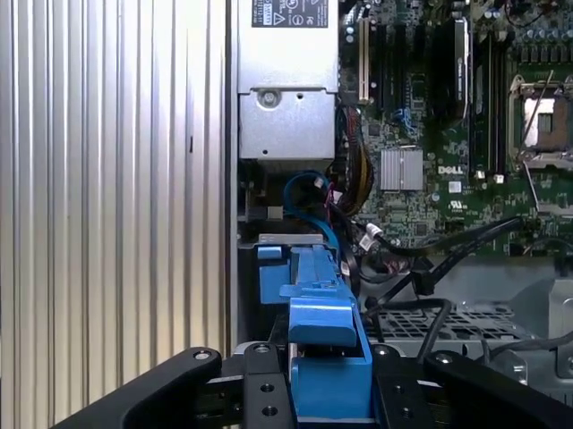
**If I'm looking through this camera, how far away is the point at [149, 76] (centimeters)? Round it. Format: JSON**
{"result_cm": 40}

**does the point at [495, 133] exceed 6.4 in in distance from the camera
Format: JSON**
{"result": true}

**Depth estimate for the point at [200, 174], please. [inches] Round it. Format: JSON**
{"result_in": 16}

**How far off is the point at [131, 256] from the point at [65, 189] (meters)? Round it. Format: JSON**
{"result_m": 0.11}

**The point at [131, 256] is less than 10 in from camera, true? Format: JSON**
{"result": false}

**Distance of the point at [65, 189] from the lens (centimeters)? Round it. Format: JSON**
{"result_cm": 40}

